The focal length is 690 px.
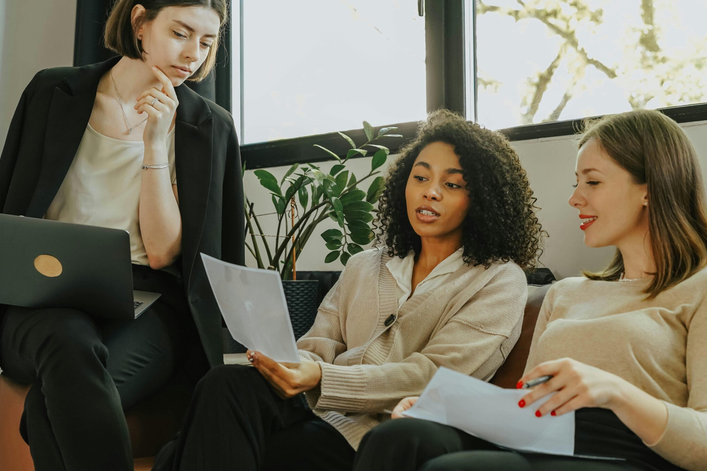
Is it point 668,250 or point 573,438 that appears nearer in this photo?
point 573,438

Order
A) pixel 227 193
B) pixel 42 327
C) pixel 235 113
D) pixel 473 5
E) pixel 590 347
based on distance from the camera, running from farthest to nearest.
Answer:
pixel 235 113 → pixel 473 5 → pixel 227 193 → pixel 42 327 → pixel 590 347

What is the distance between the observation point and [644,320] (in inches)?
43.6

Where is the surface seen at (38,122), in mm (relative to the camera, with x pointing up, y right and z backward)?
(266, -738, -1634)

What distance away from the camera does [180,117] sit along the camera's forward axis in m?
1.68

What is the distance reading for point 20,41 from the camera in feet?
9.01

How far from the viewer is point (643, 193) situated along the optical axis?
124 cm

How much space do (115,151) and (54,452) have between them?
2.37 feet

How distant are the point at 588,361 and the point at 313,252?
1.37 m

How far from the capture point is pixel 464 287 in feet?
4.64

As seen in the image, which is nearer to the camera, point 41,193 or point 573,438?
point 573,438

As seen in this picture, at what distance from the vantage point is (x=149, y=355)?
1.48m

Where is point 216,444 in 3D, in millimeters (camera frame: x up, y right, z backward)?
(-335, -219, -1112)

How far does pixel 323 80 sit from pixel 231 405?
1.70m

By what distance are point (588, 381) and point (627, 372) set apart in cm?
21

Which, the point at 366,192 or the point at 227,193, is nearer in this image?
the point at 227,193

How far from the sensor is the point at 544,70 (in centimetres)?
199

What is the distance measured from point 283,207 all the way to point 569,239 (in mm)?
812

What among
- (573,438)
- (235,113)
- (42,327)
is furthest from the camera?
(235,113)

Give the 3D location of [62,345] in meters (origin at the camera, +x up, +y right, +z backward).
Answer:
(-0.21, -0.54, -1.30)

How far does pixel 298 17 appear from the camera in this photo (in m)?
2.71

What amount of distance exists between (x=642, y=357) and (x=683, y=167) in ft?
1.23

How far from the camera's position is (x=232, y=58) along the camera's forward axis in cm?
282
